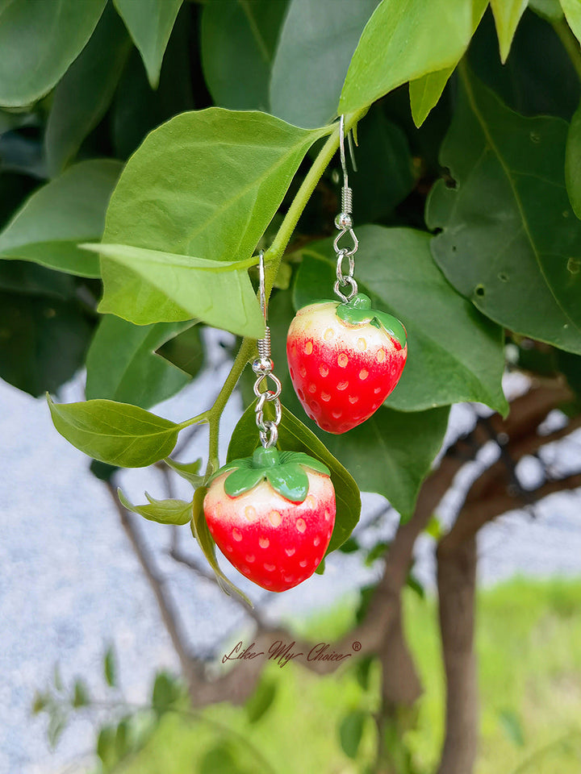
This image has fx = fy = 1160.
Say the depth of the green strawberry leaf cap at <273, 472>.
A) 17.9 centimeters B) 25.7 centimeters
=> A
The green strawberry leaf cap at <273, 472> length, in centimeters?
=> 1.8 centimeters
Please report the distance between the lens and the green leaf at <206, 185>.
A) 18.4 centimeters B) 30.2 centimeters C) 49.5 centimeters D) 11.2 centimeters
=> A
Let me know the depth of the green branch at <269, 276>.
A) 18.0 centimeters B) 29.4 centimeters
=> A
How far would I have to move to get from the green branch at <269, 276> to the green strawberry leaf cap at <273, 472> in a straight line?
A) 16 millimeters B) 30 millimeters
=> B
